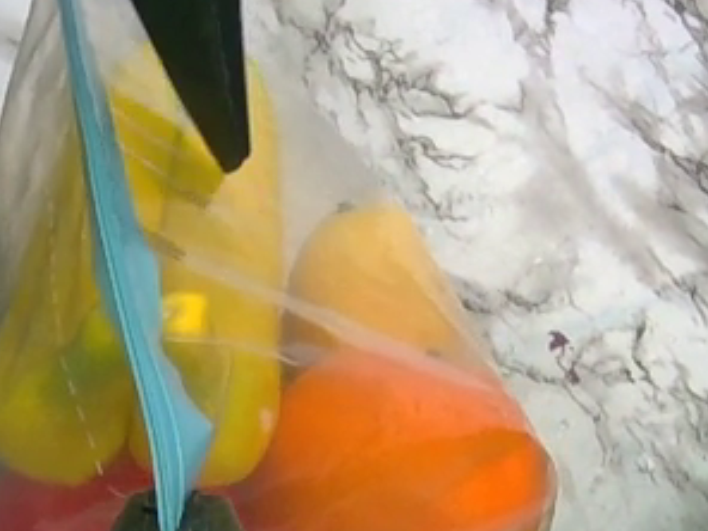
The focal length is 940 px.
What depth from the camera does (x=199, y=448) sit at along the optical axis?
0.463ft

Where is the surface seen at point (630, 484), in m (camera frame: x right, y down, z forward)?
(0.111, 0.089, 0.387)

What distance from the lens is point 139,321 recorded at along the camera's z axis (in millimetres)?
150

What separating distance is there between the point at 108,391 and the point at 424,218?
0.935 feet

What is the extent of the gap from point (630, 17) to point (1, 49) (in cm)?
31.6

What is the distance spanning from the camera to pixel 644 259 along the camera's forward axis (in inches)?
17.09

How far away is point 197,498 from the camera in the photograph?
0.131 m

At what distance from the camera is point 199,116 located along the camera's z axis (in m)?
0.203

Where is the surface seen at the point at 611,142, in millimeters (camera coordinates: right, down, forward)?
(116, -55, 462)

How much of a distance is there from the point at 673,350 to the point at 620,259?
0.047m

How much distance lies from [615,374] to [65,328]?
284 millimetres

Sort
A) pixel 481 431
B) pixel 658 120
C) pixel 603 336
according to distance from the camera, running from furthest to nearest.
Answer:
pixel 658 120
pixel 603 336
pixel 481 431

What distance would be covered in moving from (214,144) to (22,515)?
89mm

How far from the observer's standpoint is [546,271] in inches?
16.96

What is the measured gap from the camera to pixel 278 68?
0.480 meters

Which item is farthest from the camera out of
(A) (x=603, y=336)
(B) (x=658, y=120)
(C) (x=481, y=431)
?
(B) (x=658, y=120)

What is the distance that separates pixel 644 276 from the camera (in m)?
0.430

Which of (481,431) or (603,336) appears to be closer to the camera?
(481,431)

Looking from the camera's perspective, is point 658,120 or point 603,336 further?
point 658,120

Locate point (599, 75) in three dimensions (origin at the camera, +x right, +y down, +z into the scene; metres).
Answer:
(0.114, -0.088, 0.480)

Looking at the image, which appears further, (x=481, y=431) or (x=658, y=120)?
(x=658, y=120)

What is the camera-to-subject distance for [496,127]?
0.465 metres

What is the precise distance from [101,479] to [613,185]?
13.08 inches
